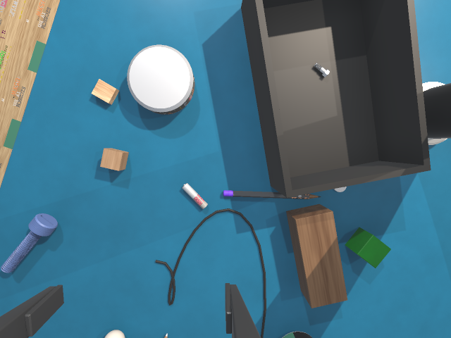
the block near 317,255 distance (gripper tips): 287 millimetres
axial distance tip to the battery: 247 millimetres
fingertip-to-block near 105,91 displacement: 120 millimetres to the left / 136 millimetres up / 246 millimetres forward
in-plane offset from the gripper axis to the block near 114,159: 106 millimetres to the left / 45 millimetres up
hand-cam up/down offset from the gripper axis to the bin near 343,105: 120 millimetres up
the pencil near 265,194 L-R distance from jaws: 102 millimetres to the right
